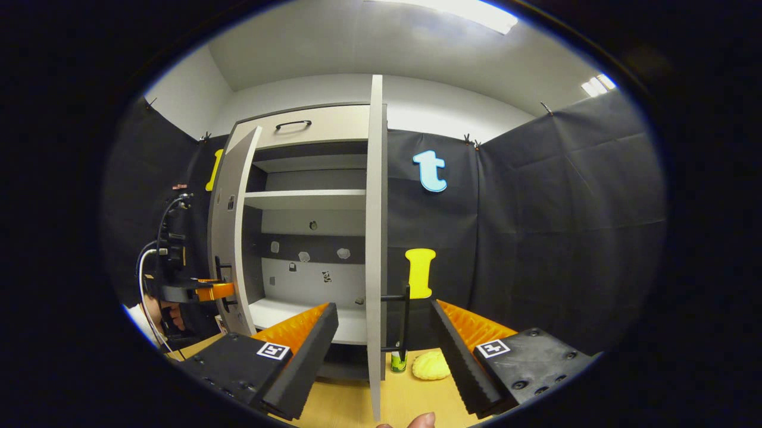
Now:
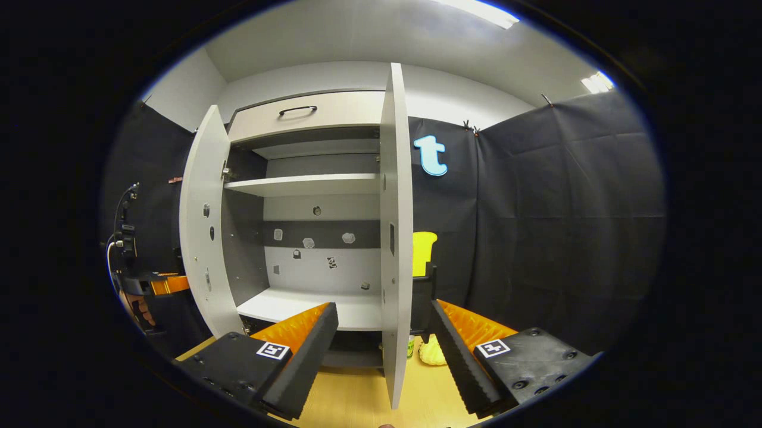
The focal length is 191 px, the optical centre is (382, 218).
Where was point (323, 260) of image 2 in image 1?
[318, 273]
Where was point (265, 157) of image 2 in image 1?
[264, 171]
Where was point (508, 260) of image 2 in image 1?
[508, 276]
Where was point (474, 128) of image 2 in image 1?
[475, 142]
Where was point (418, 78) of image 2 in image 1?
[419, 92]
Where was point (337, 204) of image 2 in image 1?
[333, 219]
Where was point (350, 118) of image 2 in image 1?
[344, 134]
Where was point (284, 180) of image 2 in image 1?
[282, 194]
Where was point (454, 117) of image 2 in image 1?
[455, 132]
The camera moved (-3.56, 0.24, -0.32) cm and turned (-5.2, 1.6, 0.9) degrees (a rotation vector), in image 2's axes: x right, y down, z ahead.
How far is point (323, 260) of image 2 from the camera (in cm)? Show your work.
In image 1: (318, 273)
Lens distortion: too large to triangulate
Depth by eye ≈ 69.3 cm
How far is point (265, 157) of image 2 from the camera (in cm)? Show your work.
In image 1: (264, 171)
Lens distortion: too large to triangulate
Depth by eye ≈ 60.1 cm
